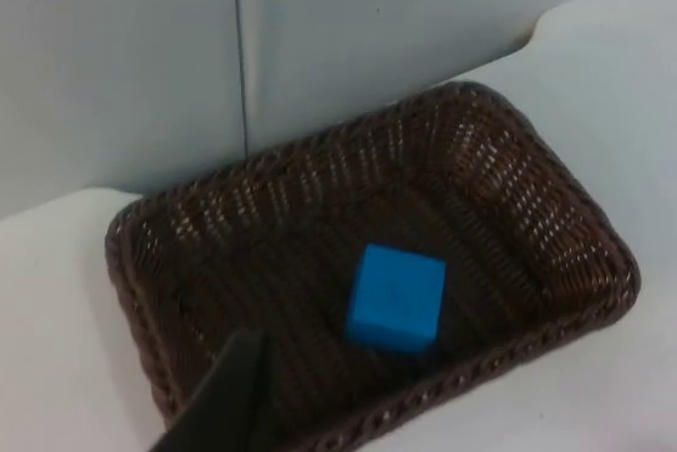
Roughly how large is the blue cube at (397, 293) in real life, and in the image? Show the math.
Physical size ~ 6.0 cm
Edge pixels: (387, 348), (406, 252)
Size in the image = sqrt((406 - 387)**2 + (348 - 252)**2) = 98 px
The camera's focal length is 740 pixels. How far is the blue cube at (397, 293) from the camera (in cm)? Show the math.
Depth = focal length * physical size / size in the image = 740 * 6.0 / 98 = 45.3 cm
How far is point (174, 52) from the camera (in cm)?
48.8
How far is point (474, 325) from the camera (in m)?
0.486
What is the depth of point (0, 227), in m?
0.536
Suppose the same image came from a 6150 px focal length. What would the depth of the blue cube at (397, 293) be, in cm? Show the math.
Depth = focal length * physical size / size in the image = 6150 * 6.0 / 98 = 376.5 cm
